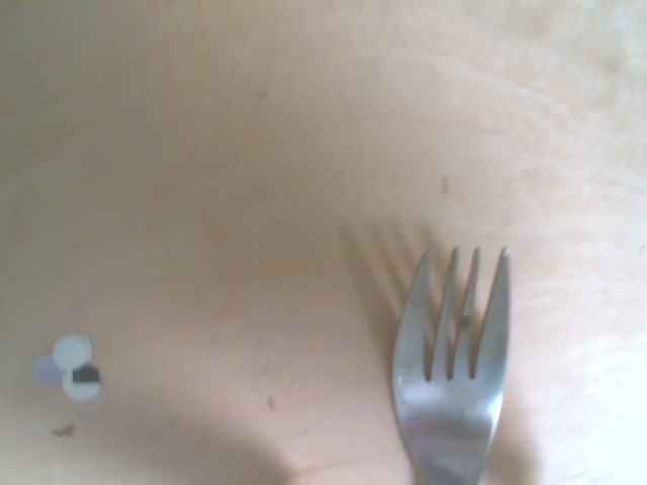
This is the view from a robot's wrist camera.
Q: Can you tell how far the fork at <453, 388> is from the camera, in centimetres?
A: 15.2 cm.
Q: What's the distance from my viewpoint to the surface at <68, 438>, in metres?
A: Maybe 0.149 m.
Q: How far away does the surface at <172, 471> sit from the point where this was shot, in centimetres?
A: About 15.2 cm from the camera.
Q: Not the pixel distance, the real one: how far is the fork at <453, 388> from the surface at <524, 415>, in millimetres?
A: Roughly 21 mm in a straight line.
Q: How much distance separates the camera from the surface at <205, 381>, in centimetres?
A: The depth is 15.0 cm.
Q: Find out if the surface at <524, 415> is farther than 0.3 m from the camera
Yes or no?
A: no
